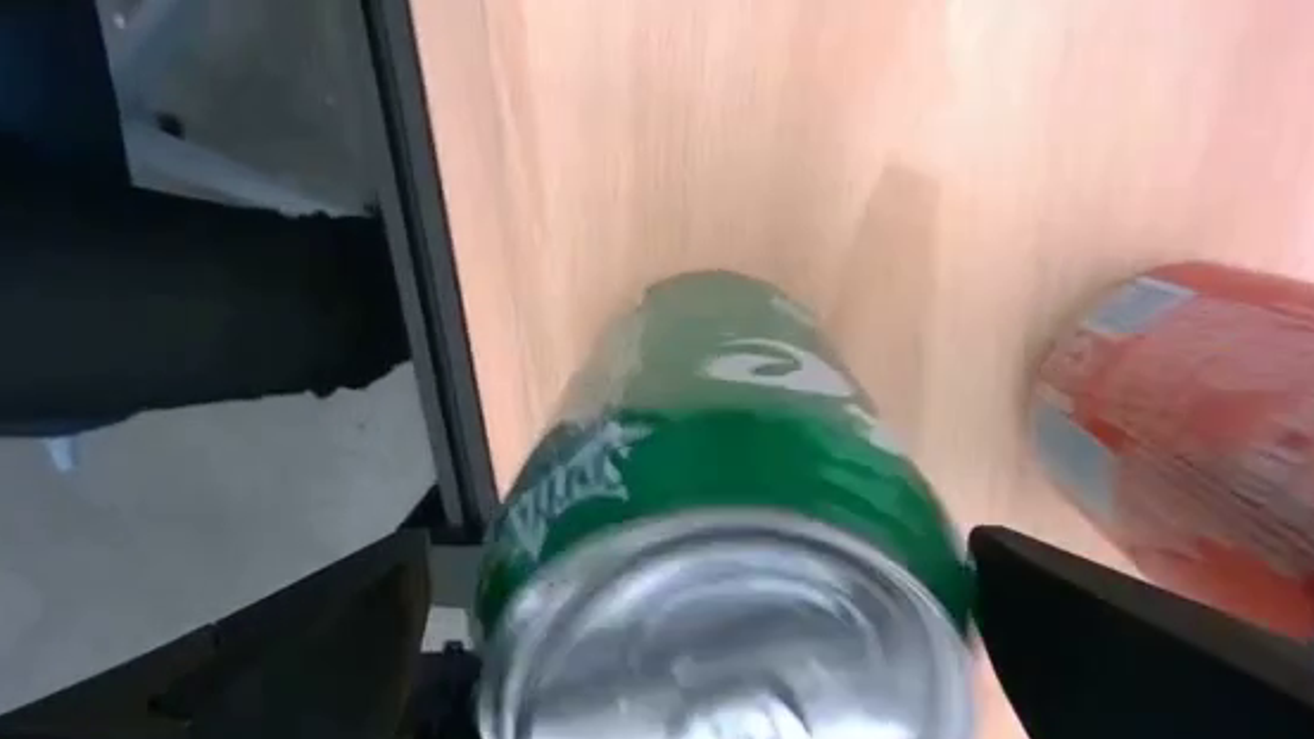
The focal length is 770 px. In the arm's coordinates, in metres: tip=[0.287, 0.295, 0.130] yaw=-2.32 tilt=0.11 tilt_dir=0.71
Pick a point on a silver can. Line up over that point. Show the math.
Silver can: pixel (728, 695)
Where the gripper would land: (709, 554)
Error right in the picture ≈ 0.002 m
Error up in the picture ≈ -0.001 m
Picture right, in the arm's axes = (cos(yaw), sin(yaw)) = (cos(-2.32), sin(-2.32)) = (-0.681, -0.732)
Picture up, in the arm's axes = (-sin(yaw), cos(yaw)) = (0.732, -0.681)
Move = error right × picture right + error up × picture up = 0.002 × (-0.681, -0.732) + (-0.001) × (0.732, -0.681) = (-0.002, -0.001) m
Goal = tip + move = (0.287, 0.295) + (-0.002, -0.001) = (0.285, 0.294) m
Length of the move = √((-0.002)² + (-0.001)²) = 0.002 m
Already lined up (within 0.02 m)? 0.002 < 0.02, so yes
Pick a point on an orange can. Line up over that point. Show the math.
Orange can: pixel (1220, 386)
Where the gripper would land: (709, 554)
Error right in the picture ≈ 0.083 m
Error up in the picture ≈ 0.017 m
Picture right, in the arm's axes = (cos(yaw), sin(yaw)) = (cos(-2.32), sin(-2.32)) = (-0.681, -0.732)
Picture up, in the arm's axes = (-sin(yaw), cos(yaw)) = (0.732, -0.681)
Move = error right × picture right + error up × picture up = 0.083 × (-0.681, -0.732) + 0.017 × (0.732, -0.681) = (-0.044, -0.072) m
Goal = tip + move = (0.287, 0.295) + (-0.044, -0.072) = (0.243, 0.223) m
Length of the move = √((-0.044)² + (-0.072)²) = 0.084 m
Already lined up (within 0.02 m)? 0.084 ≥ 0.02, so no
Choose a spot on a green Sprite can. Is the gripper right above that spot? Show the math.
Green Sprite can: pixel (728, 580)
Where the gripper would land: (709, 554)
Error right in the picture ≈ 0.002 m
Error up in the picture ≈ 0.011 m (as if seen from straight overhead; perspective puts the point's pixel below the landing spot)
Picture right, in the arm's axes = (cos(yaw), sin(yaw)) = (cos(-2.32), sin(-2.32)) = (-0.681, -0.732)
Picture up, in the arm's axes = (-sin(yaw), cos(yaw)) = (0.732, -0.681)
Move = error right × picture right + error up × picture up = 0.002 × (-0.681, -0.732) + 0.011 × (0.732, -0.681) = (0.007, -0.009) m
Goal = tip + move = (0.287, 0.295) + (0.007, -0.009) = (0.294, 0.286) m
Length of the move = √(0.007² + (-0.009)²) = 0.011 m
Lined up (within 0.02 m)? 0.011 < 0.02, so yes
